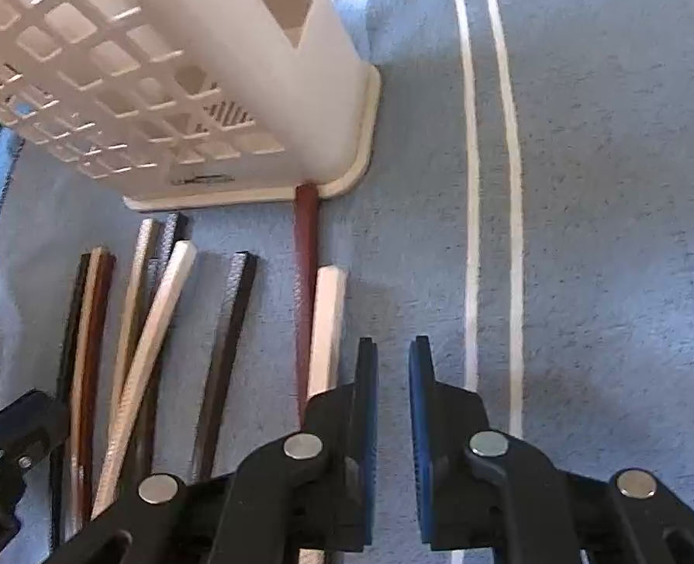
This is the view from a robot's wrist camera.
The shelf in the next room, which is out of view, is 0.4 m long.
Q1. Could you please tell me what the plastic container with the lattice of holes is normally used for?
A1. Holding or storing things

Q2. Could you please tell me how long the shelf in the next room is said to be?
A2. 0.4 m

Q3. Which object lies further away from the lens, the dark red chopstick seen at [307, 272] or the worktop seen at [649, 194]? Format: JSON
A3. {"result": "dark red chopstick"}

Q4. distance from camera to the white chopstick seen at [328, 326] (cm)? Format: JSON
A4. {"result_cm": 15.8}

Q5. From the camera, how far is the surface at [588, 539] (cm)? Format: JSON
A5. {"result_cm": 6.4}

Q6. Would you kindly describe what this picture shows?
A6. A black two-fingered gripper is over a blue cloth with pale stripes, where several thin sticks in dark, reddish and pale colours lie near a cream plastic basket.

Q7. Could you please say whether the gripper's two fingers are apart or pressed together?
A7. The two fingers are apart, with a gap between them.

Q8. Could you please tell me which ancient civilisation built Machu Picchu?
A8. The Inca

